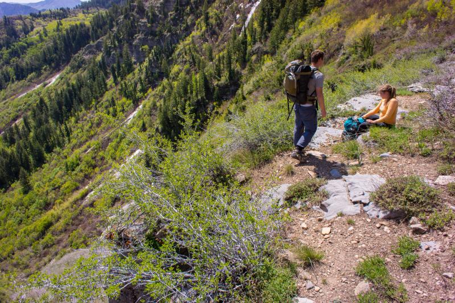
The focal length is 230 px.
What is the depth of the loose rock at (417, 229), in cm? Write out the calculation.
Edge pixels: (410, 229), (426, 229)
True span ≈ 20.8 cm
Apparent span = 426 − 410 = 16 px
Distance from the camera = focal length × true span ÷ apparent span = 230 × 20.8 ÷ 16 = 299.0 cm
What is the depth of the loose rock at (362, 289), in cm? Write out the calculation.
Edge pixels: (354, 292), (370, 284)
True span ≈ 20.2 cm
Apparent span = √((370 − 354)² + (292 − 284)²) = 18 px
Distance from the camera = focal length × true span ÷ apparent span = 230 × 20.2 ÷ 18 = 258.1 cm
